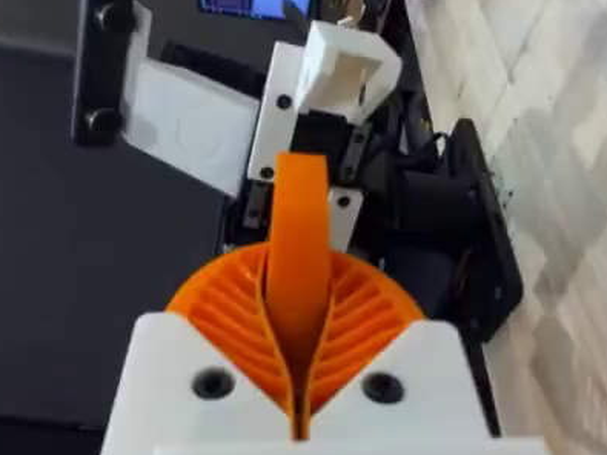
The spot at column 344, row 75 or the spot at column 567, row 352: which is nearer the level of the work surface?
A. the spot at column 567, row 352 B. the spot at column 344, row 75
A
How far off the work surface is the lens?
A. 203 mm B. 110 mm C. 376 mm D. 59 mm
A
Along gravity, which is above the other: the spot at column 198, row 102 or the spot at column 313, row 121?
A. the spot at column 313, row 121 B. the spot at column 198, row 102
B
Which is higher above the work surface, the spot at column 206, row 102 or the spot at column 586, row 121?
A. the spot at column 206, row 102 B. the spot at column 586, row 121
A
